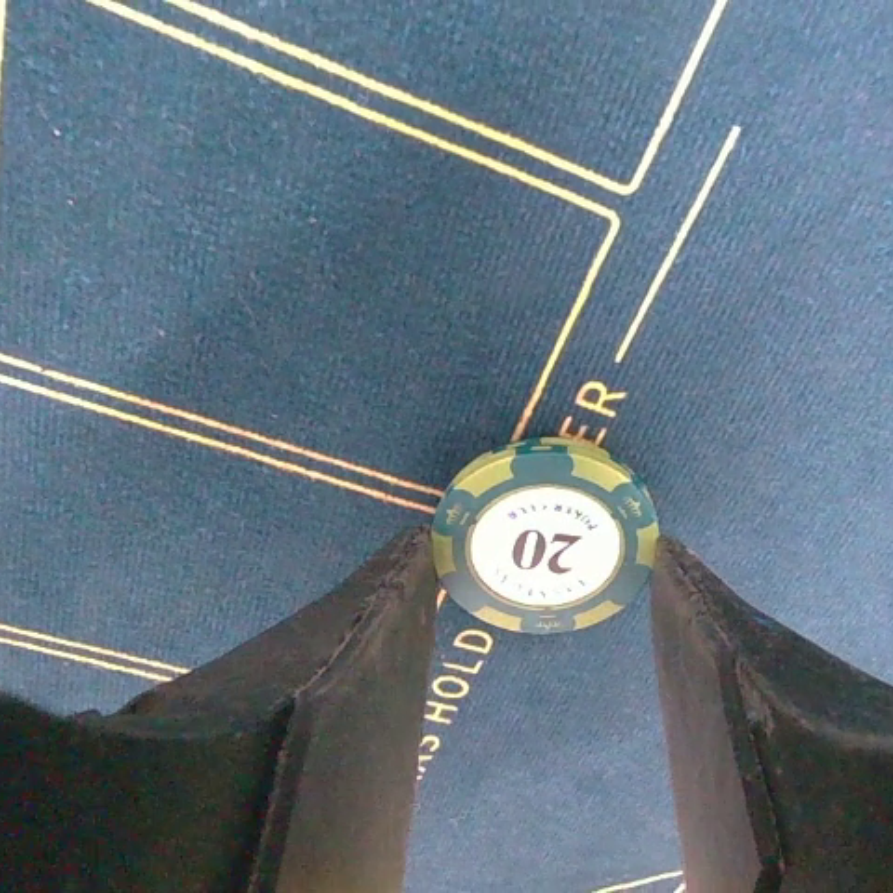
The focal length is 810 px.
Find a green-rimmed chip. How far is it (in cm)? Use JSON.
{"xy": [544, 525], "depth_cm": 13.9}
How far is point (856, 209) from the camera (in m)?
0.12
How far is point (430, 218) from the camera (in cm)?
12.3
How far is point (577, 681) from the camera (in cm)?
17.9
